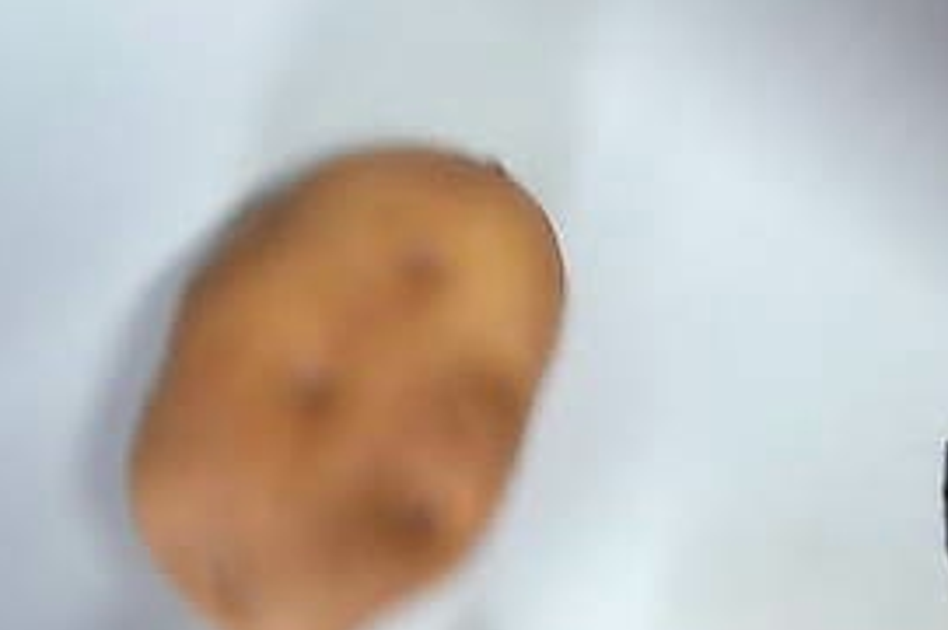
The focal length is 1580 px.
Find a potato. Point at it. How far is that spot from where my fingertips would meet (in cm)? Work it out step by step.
Where the fingertips would meet: at (455, 477), depth ≈ 13.3 cm
Potato: at (351, 393), depth ≈ 25.9 cm
Forward = object depth − fingertip depth = 25.9 − 13.3 = 12.6 cm
Right of the fingertips ≈ -1.7 cm
Down from the fingertips ≈ 1.2 cm
Straight-line distance = √(forward² + right² + down²) = √(12.6² + (-1.7)² + 1.2²) = 12.8 cm
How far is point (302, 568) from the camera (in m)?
0.258
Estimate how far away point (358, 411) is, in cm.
25.9
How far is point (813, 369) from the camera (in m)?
0.324
